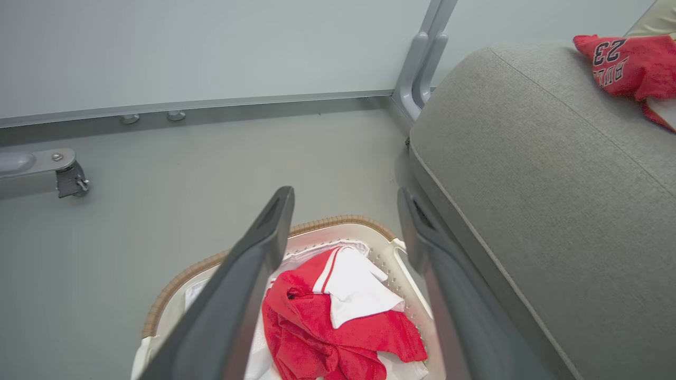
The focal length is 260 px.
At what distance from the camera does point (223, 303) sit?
61 mm

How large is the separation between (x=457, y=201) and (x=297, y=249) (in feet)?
0.92

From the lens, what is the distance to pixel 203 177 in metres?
0.52

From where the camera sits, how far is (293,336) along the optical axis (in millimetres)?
300

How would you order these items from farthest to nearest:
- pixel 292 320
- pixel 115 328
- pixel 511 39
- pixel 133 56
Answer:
1. pixel 511 39
2. pixel 133 56
3. pixel 115 328
4. pixel 292 320

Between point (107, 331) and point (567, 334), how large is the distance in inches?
24.07

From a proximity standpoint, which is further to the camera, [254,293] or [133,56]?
[133,56]

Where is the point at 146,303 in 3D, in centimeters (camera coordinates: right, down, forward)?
(-28.4, 18.0, 36.5)

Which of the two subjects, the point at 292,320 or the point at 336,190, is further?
the point at 336,190

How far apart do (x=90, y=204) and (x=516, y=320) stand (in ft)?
2.42

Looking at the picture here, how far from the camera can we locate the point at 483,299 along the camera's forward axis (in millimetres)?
63

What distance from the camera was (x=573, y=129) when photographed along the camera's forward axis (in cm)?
29.6

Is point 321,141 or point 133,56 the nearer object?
point 133,56

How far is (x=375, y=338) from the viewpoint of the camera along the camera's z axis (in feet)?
0.97

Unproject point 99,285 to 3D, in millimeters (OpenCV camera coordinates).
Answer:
(-358, 156, 365)

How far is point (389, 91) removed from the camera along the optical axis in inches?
28.54

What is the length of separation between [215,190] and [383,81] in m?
0.50

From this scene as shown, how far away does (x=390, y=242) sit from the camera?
34.2 cm

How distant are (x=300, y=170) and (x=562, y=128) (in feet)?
1.48

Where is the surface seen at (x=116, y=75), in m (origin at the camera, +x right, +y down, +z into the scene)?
(-0.397, -0.188, 0.439)

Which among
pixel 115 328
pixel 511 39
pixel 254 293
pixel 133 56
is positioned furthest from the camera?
pixel 511 39

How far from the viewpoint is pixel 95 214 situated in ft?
1.40

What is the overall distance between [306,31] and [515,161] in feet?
1.45
